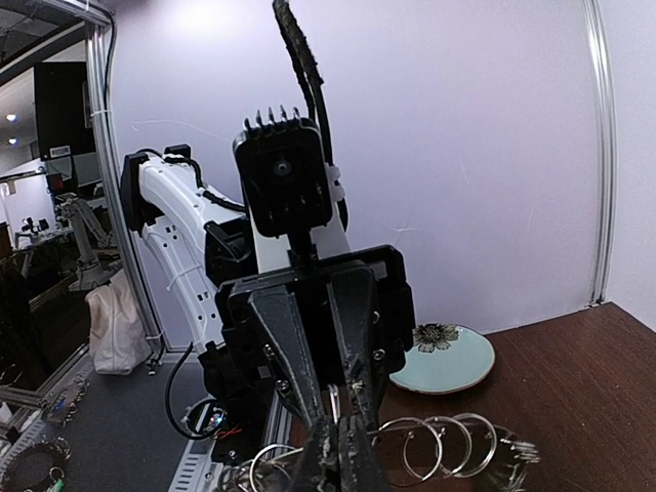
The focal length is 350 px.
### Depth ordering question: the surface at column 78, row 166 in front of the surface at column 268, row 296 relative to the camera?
Nope.

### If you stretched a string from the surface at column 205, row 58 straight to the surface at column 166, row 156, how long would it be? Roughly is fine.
~25 cm.

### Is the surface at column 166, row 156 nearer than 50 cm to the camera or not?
Yep.

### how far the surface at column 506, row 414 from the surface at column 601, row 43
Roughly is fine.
~74 cm.

